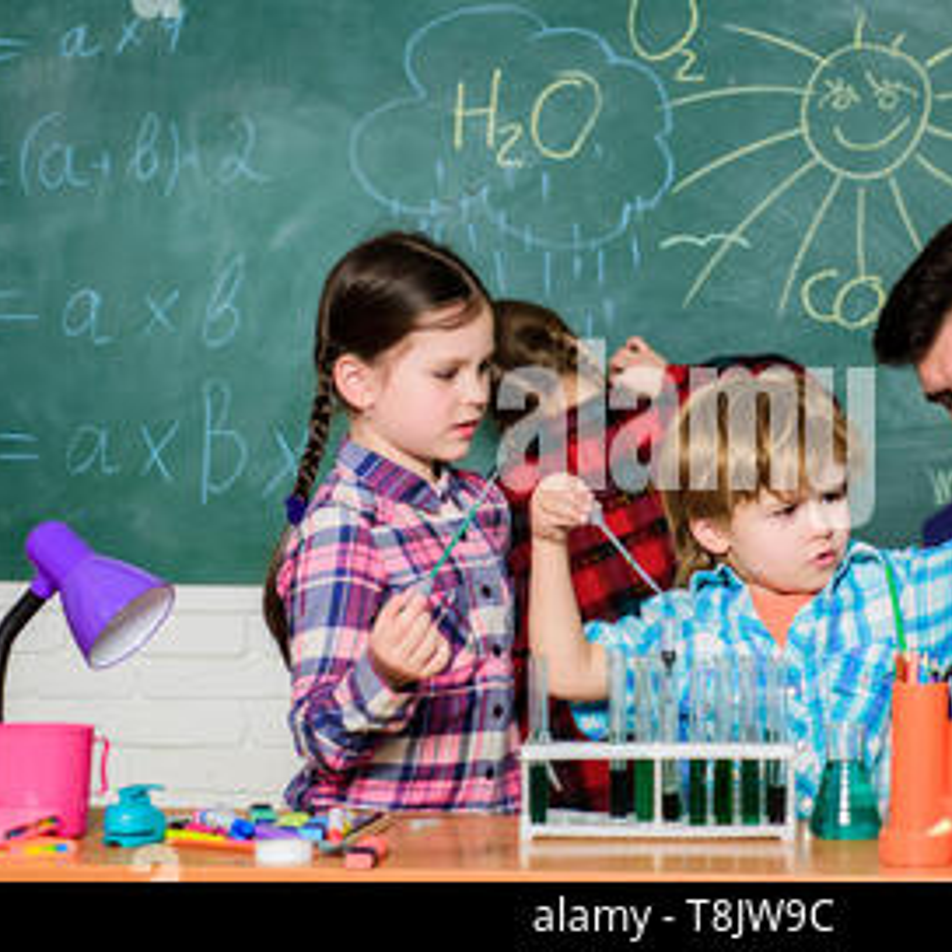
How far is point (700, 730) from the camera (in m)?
1.702
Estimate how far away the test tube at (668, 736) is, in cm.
167.0
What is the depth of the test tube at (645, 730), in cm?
166.6
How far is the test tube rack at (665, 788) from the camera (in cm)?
164.5
